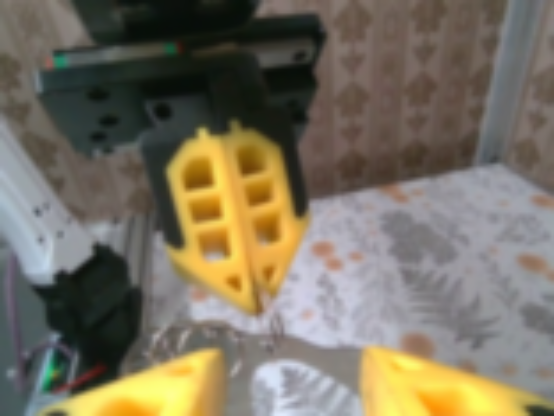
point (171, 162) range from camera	12 cm.
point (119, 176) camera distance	71 cm.
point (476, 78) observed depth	76 cm.
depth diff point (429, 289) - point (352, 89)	-20 cm.
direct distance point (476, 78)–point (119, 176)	72 cm.
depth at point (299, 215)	14 cm.
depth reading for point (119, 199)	74 cm.
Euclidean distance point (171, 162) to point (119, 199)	67 cm.
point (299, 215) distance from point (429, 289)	45 cm.
